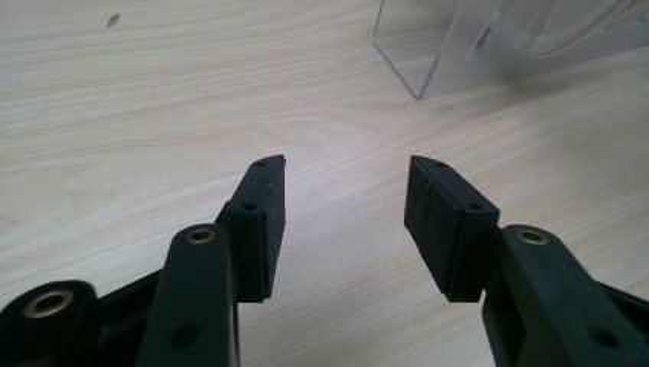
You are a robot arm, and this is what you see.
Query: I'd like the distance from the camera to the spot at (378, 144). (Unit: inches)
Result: The camera is 7.6 in from the spot at (378, 144).
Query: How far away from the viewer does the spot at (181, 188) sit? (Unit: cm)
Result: About 16.5 cm from the camera.
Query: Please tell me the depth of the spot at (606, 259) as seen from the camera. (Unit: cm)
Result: Estimated at 17.1 cm.
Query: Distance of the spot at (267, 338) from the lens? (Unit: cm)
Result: About 13.4 cm from the camera.
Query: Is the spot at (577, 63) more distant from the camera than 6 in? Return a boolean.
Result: True
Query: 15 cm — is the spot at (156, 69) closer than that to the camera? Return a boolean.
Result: False
